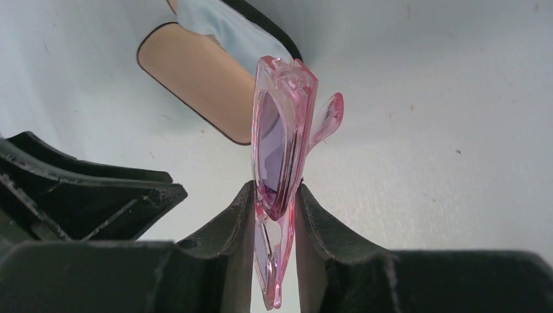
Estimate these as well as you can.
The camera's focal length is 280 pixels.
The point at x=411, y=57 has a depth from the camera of 202 mm.
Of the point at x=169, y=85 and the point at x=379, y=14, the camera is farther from the point at x=169, y=85.
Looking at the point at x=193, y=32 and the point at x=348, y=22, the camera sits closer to the point at x=348, y=22.
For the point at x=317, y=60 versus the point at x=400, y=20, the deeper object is the point at x=317, y=60.
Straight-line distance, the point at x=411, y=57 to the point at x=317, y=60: 72 mm.
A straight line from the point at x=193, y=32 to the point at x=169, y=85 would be 62 mm long.
